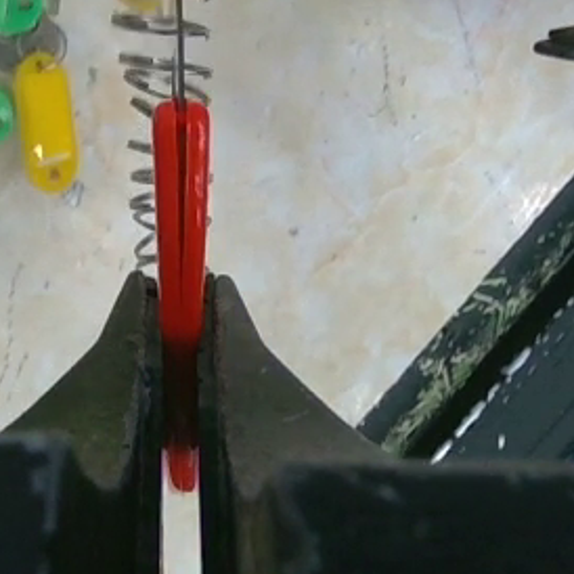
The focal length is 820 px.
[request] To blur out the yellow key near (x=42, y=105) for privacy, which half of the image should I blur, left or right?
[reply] left
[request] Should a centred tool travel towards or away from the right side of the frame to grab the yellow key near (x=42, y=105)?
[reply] away from
